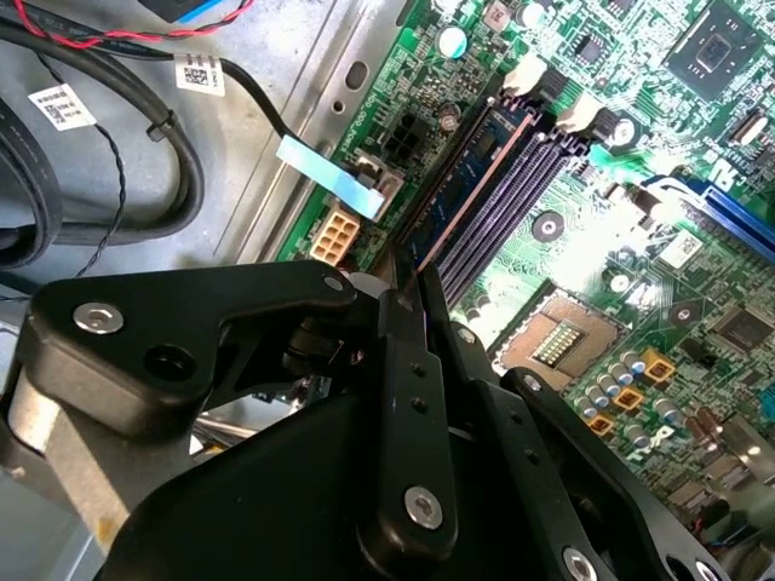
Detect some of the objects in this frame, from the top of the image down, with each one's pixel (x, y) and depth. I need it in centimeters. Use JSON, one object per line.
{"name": "thick black cable", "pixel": [45, 19], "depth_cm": 12.6}
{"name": "red and black wire", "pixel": [75, 42], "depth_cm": 12.1}
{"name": "thick black cable", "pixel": [28, 167], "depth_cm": 13.9}
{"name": "thick black cable", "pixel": [187, 205], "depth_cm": 17.5}
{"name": "thick black cable", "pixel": [119, 213], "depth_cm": 15.1}
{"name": "green motherboard", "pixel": [659, 329], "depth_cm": 20.2}

